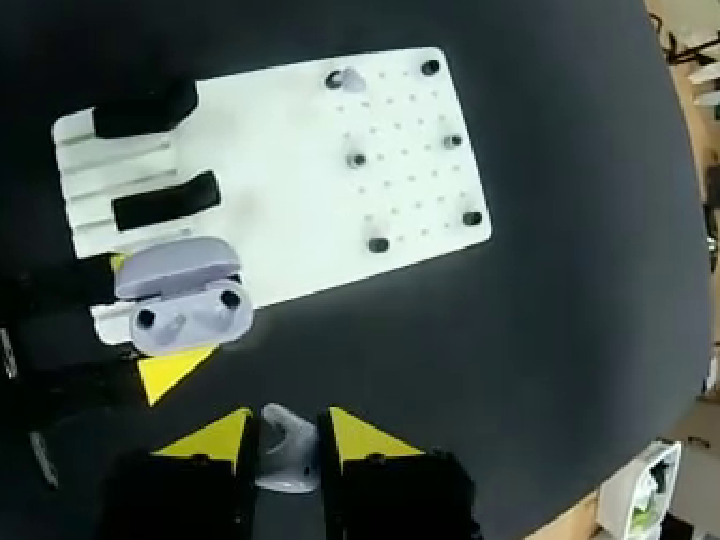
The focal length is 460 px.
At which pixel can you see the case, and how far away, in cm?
[181, 301], 16.1 cm

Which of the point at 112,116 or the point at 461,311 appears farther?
the point at 461,311

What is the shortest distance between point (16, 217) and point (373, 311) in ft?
0.858

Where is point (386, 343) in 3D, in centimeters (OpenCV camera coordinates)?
(2.0, 5.4, 33.1)

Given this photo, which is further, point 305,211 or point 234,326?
point 305,211

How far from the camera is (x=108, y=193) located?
9.99 inches

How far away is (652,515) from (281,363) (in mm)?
1800

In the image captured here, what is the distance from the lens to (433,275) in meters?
0.340

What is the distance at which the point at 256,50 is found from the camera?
287mm

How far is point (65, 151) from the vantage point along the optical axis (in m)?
0.241

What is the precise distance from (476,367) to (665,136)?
1.229 feet

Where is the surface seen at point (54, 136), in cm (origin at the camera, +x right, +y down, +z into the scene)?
(-19.7, -8.7, 23.8)

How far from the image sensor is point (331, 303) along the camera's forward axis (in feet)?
1.030

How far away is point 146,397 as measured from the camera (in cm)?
16.5

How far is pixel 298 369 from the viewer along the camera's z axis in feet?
1.017

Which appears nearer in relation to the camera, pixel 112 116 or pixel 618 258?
pixel 112 116

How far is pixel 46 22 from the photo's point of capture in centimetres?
23.3

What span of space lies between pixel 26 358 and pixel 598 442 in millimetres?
537
